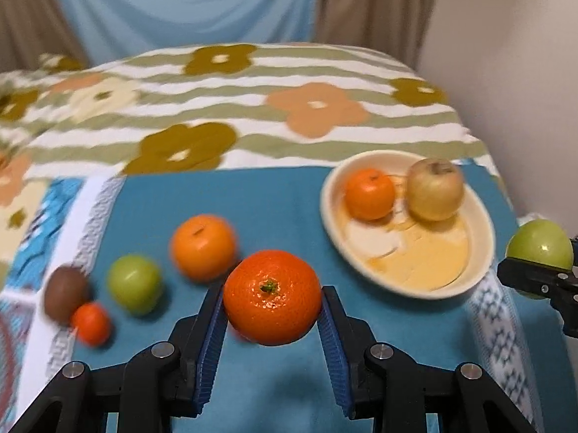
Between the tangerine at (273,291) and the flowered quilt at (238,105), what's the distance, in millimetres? About 787 millimeters
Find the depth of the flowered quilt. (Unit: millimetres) About 807 millimeters
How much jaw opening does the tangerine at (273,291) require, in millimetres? About 34 millimeters
